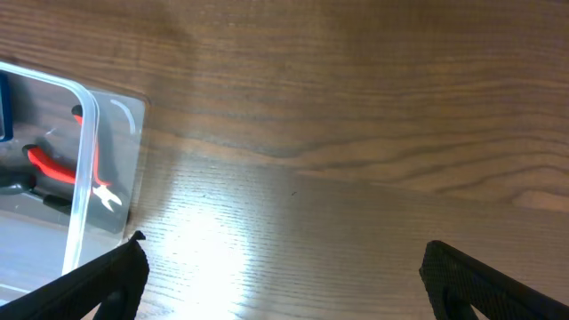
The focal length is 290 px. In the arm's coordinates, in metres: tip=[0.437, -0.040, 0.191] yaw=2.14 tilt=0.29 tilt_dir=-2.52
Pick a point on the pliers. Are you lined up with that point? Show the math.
Pliers: at (52, 169)
Where the gripper would land: (286, 165)
Gap right in the picture ≈ -0.240 m
Gap up in the picture ≈ -0.004 m
Picture right, in the arm's axes = (cos(yaw), sin(yaw)) = (cos(2.14), sin(2.14)) = (-0.539, 0.842)
Picture up, in the arm's axes = (-sin(yaw), cos(yaw)) = (-0.842, -0.539)
Move = gap right * picture right + gap up * picture up = -0.240 * (-0.539, 0.842) + (-0.004) * (-0.842, -0.539) = (0.133, -0.200) m
Goal = tip + move = (0.437, -0.040) + (0.133, -0.200) = (0.570, -0.240) m
Length of the move = sqrt(0.133^2 + (-0.200)^2) = 0.240 m
Lined up (within 0.02 m)? 0.240 >= 0.02, so no
